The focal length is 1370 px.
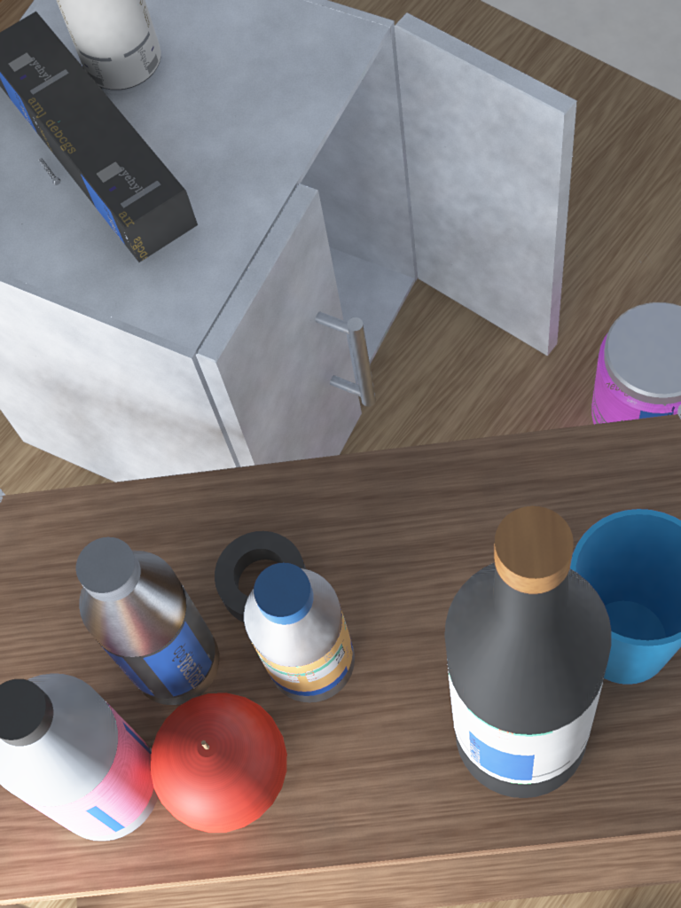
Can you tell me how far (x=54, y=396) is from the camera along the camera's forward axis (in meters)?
1.016

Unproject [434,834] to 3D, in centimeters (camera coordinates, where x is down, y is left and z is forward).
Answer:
(21.6, -5.3, 77.6)

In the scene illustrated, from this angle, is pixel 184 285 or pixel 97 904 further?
pixel 97 904

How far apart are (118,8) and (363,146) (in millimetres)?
259

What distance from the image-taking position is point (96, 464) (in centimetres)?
112.4

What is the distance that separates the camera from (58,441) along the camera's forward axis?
1.116 meters

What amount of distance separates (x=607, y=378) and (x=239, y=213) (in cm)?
33.0

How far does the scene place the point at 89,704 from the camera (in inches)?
27.36

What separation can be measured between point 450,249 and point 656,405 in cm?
21.7

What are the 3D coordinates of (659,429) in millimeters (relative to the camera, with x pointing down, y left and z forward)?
(-15, -202, 869)

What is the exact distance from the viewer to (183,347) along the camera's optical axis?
32.40 inches

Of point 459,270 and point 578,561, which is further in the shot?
point 459,270

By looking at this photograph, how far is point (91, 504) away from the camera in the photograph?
2.910ft

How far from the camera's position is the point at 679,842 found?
95.9 cm

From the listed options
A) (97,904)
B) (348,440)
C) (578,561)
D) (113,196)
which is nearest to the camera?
(578,561)

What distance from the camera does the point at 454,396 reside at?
1145mm

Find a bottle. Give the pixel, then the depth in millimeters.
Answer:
[145, 621], 712 millimeters

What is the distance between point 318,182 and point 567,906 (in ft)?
1.949
